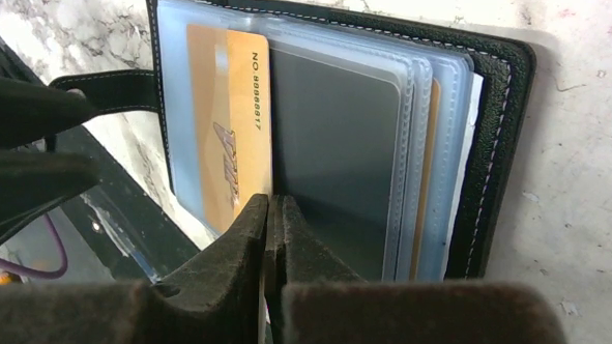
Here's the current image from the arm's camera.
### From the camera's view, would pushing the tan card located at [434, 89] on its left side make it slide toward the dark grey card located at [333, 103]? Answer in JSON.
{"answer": "no"}

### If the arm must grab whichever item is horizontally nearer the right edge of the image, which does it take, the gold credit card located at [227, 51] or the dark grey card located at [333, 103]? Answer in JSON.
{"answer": "the dark grey card"}

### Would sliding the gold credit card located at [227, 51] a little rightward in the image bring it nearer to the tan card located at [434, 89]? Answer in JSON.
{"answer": "yes"}

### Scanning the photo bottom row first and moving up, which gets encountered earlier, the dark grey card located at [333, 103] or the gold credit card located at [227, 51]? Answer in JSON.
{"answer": "the dark grey card"}

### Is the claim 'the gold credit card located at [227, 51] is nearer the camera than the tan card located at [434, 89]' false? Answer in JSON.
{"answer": "yes"}

